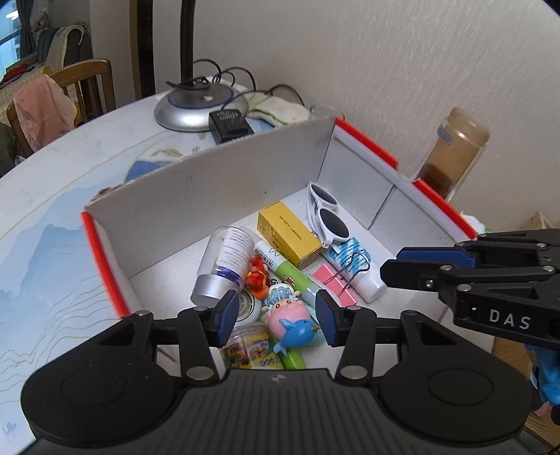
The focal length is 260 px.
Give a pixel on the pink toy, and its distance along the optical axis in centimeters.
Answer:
[278, 313], 19.4 centimeters

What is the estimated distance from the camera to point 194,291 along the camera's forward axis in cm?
19.2

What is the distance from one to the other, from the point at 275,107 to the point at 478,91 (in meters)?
0.382

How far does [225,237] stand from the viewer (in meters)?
0.219

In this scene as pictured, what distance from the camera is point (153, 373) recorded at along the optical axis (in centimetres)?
5.5

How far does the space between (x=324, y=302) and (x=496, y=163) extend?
457mm

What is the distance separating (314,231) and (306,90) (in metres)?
0.399

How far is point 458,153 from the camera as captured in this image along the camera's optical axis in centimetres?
23.6

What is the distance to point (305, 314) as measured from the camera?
19.2cm

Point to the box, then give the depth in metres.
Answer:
(224,175), 0.238 metres

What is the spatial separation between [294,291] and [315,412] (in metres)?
0.190

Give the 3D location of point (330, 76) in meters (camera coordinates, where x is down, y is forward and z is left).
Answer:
(-0.326, 0.466, -0.111)

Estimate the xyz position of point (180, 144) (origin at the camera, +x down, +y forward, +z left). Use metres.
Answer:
(-0.142, 0.380, 0.154)

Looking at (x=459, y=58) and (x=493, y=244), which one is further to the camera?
(x=459, y=58)

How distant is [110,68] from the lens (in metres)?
0.682

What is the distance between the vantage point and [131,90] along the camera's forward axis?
5.286 feet

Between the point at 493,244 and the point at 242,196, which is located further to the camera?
the point at 242,196

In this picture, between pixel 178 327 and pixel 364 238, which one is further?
pixel 364 238

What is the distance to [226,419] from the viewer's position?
0.044 metres
